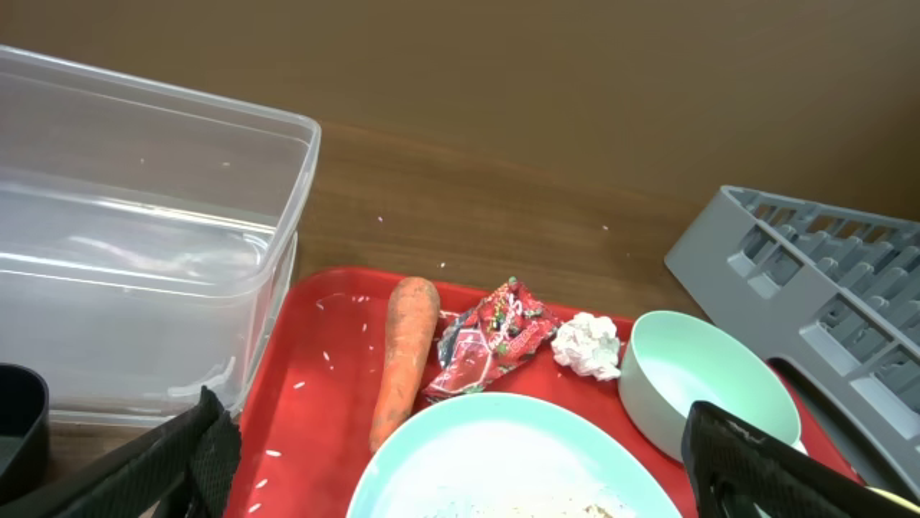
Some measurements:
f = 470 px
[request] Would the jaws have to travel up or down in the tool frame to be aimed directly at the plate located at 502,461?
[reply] Go down.
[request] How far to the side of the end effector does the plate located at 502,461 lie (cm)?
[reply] Close to 2.4 cm to the right.
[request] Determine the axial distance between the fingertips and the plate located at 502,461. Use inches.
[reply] 4.6 in.
